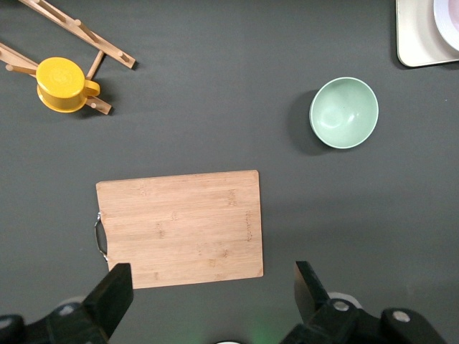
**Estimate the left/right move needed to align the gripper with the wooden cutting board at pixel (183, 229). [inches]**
left by 3.6

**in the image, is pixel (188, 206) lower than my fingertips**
no

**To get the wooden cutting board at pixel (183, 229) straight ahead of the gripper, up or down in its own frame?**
down

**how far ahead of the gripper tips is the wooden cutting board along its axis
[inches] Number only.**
16.3

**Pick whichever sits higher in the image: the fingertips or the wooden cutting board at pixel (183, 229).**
the wooden cutting board at pixel (183, 229)

